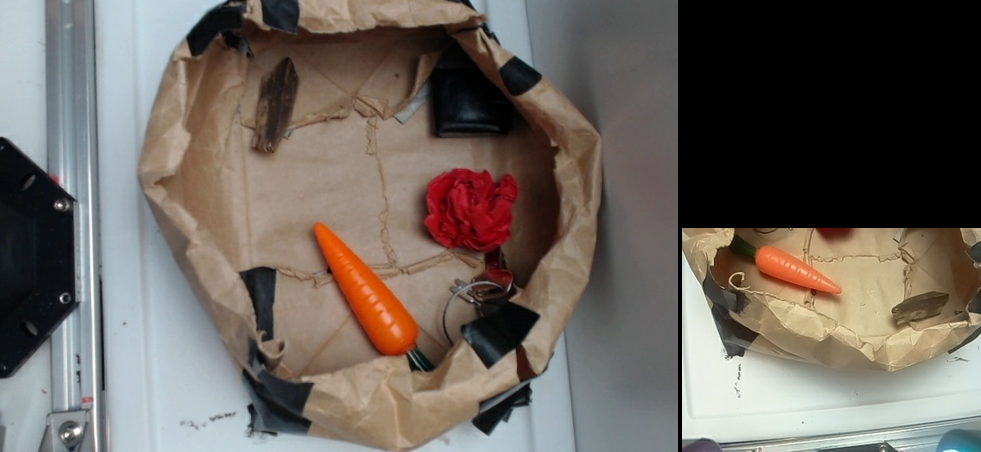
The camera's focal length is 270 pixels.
From the wood chip near column 919, row 305 to point column 968, row 417 it is 12.6 centimeters.
Seen from the camera, point column 936, row 245 lies at a depth of 30.2 centimeters.
The depth at point column 917, row 442 is 27.4 centimeters.
The camera is separated from the wood chip near column 919, row 305 by 28.5 centimeters.
Seen from the camera, point column 762, row 238 lies at a depth of 30.9 centimeters.
